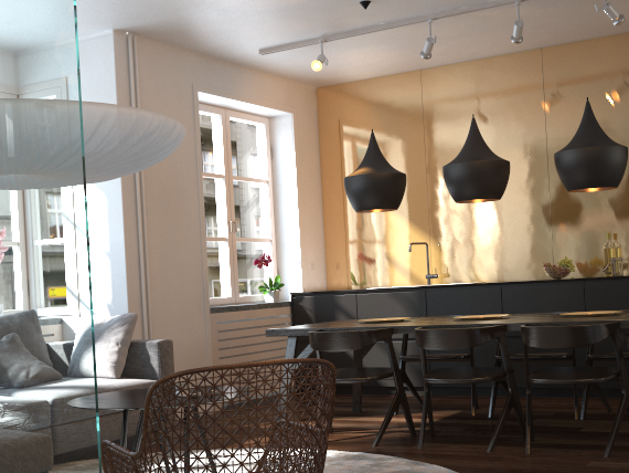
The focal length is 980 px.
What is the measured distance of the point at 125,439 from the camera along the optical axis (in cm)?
449

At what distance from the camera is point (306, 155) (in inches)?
355

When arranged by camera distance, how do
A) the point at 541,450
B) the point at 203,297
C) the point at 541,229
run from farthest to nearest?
the point at 541,229
the point at 203,297
the point at 541,450

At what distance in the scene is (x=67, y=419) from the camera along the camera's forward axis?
230cm

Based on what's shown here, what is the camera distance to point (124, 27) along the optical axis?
6.75m

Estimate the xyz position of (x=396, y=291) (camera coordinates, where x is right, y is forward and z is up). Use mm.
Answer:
(675, 8061, -452)

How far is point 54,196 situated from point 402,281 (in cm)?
663

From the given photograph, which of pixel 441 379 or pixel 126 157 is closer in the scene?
pixel 126 157

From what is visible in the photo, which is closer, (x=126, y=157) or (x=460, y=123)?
(x=126, y=157)

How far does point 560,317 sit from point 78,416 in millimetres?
3980

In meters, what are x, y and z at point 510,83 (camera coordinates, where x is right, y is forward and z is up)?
(1.63, 8.33, 1.27)

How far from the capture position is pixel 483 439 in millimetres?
5659

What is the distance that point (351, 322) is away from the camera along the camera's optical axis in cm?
668

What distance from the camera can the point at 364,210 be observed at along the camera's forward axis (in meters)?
6.61

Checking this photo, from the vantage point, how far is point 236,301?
8.26 meters

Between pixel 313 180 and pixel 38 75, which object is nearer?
pixel 38 75

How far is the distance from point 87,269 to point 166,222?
4892mm

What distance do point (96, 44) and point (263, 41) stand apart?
127 centimetres

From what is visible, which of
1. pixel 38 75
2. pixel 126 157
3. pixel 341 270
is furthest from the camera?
pixel 341 270

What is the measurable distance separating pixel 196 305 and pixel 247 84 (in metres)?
2.01

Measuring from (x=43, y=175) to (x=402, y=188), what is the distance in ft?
13.9

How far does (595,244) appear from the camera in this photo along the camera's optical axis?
7.95 metres

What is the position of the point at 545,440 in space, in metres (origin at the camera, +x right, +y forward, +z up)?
(1.30, 5.53, -1.15)
